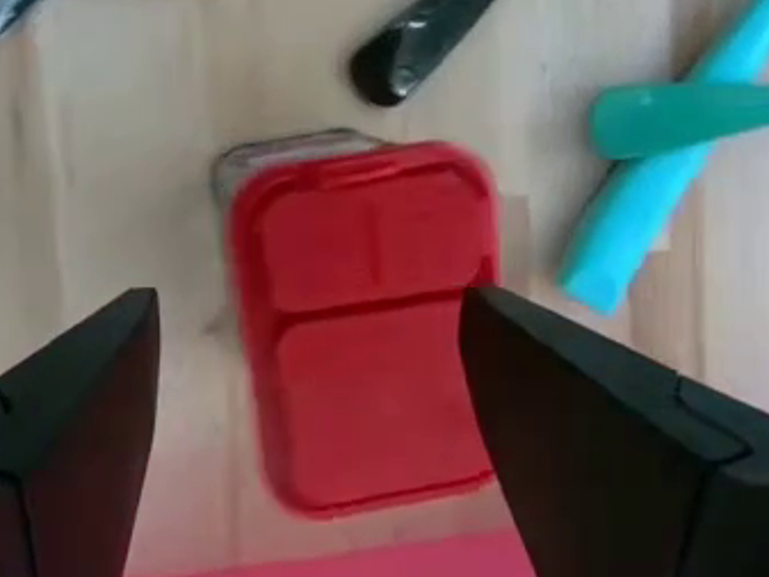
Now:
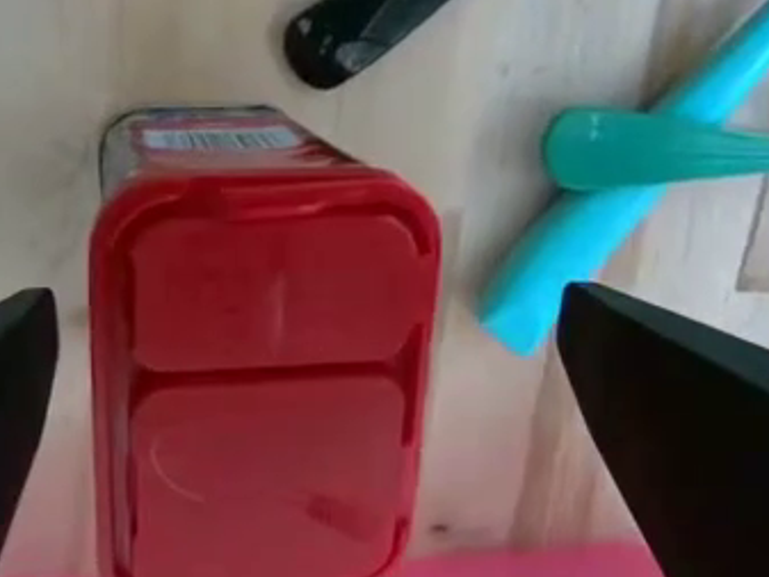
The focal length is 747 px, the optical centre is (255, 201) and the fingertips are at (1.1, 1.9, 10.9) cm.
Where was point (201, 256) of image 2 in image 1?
[313, 219]
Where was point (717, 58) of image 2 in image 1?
[735, 26]
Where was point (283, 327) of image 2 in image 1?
[380, 268]
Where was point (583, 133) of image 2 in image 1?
[623, 105]
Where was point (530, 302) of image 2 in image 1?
[603, 266]
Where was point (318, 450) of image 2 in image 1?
[422, 364]
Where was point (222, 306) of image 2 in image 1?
[332, 256]
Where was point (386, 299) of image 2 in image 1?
[457, 236]
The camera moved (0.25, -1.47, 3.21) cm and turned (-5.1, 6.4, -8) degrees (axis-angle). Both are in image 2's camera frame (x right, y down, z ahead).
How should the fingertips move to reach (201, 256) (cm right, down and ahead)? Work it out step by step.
In image 1: (313, 219)
Lens distortion: small
Without the rotation = (313, 219) rotated by (5.1, -6.4, 8) degrees = (231, 155)
Parallax in y = 155 - 256 = -101 px
Pixels from centre = 155 - 201 = -46 px
Depth = (focal length * move down - pixels from centre * move ahead) / parallax = (747 * (-1.47) - (-46) * 3.21) / (-101) = (-1098.09 - (-147.66)) / (-101) = -950.43 / (-101) = 9.4 cm
Right of the camera = (x - centre x) * depth / focal length = (201 - 255) * 9.4 / 747 = -0.7 cm
Down from the camera = (y - centre y) * depth / focal length = (256 - 201) * 9.4 / 747 = 0.7 cm
From the fingertips = (right, down, depth) - fingertips = (-0.7, 0.7, 9.4) - (1.1, 1.9, 10.9) = (-1.8, -1.2, -1.5) cm
Is that point where the fingertips would close? maybe
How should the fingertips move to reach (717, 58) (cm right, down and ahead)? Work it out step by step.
In image 1: (735, 26)
Lens distortion: small
Without the rotation = (735, 26) rotated by (5.1, -6.4, 8) degrees = (656, 29)
Parallax in x = 656 - 717 = -61 px
Pixels from centre = 656 - 255 = 401 px
Depth = (focal length * move right - pixels from centre * move ahead) / parallax = (747 * 0.25 - 401 * 3.21) / (-61) = (186.75 - 1287.21) / (-61) = -1100.46 / (-61) = 18.0 cm
Right of the camera ~ 11.3 cm
Down from the camera ~ -3.5 cm
From the fingertips = (right, down, depth) - fingertips = (11.3, -3.5, 18.0) - (1.1, 1.9, 10.9) = (10.2, -5.4, 7.1) cm
Is that point where the fingertips would close? no
